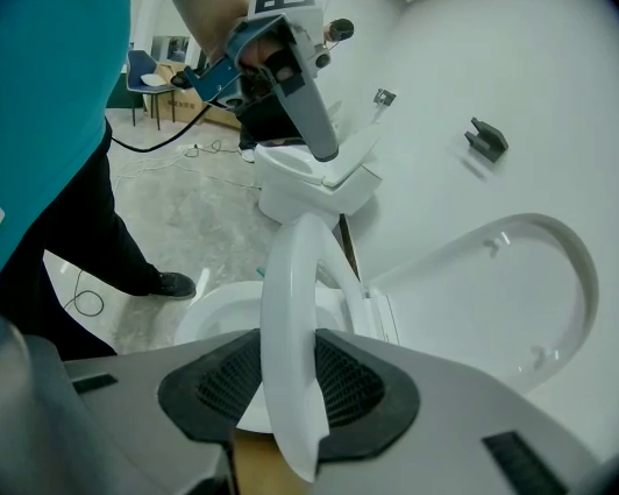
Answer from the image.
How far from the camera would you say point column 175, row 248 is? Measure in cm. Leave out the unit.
75.8
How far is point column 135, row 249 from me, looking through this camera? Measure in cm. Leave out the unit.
38.5
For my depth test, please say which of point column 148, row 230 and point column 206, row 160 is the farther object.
point column 206, row 160
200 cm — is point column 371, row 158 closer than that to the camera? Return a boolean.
True
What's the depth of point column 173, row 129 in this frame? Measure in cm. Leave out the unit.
132.4
